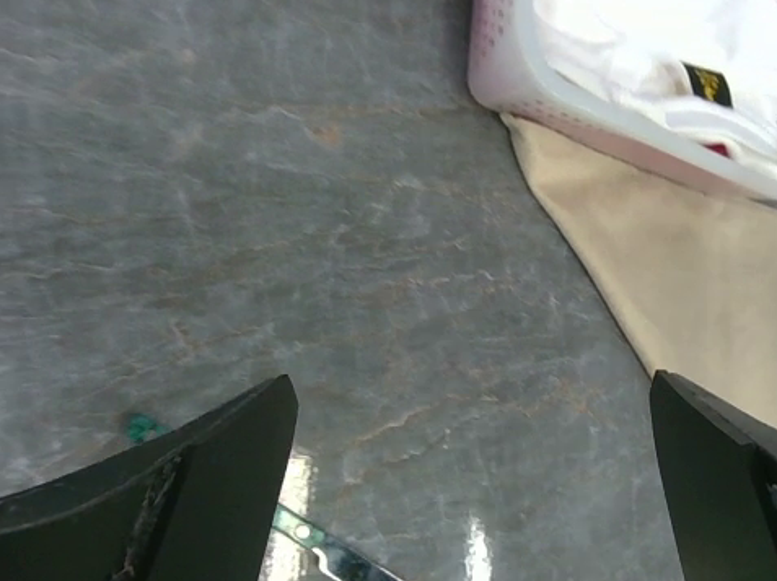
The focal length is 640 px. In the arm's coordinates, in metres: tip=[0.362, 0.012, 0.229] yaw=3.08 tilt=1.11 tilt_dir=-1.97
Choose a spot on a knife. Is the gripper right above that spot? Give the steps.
Knife: pixel (341, 562)
Spot straight below the gripper: (238, 394)
Gap right in the image ~ 0.060 m
Gap up in the image ~ -0.092 m
Image right, in the arm's axes = (cos(yaw), sin(yaw)) = (cos(3.08), sin(3.08)) = (-0.998, 0.062)
Image up, in the arm's axes = (-sin(yaw), cos(yaw)) = (-0.062, -0.998)
Move = gap right * image right + gap up * image up = 0.060 * (-0.998, 0.062) + (-0.092) * (-0.062, -0.998) = (-0.054, 0.096) m
Goal = tip + move = (0.362, 0.012) + (-0.054, 0.096) = (0.308, 0.108) m
Distance to move = sqrt((-0.054)**2 + 0.096**2) = 0.110 m
Lined up (within 0.02 m)? 0.110 >= 0.02, so no
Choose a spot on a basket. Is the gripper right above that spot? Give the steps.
Basket: pixel (510, 77)
Spot straight below the gripper: (238, 394)
Gap right in the image ~ 0.121 m
Gap up in the image ~ 0.178 m
Image right, in the arm's axes = (cos(yaw), sin(yaw)) = (cos(3.08), sin(3.08)) = (-0.998, 0.062)
Image up, in the arm's axes = (-sin(yaw), cos(yaw)) = (-0.062, -0.998)
Move = gap right * image right + gap up * image up = 0.121 * (-0.998, 0.062) + 0.178 * (-0.062, -0.998) = (-0.132, -0.170) m
Goal = tip + move = (0.362, 0.012) + (-0.132, -0.170) = (0.230, -0.158) m
Distance to move = sqrt((-0.132)**2 + (-0.170)**2) = 0.215 m
Lined up (within 0.02 m)? 0.215 >= 0.02, so no
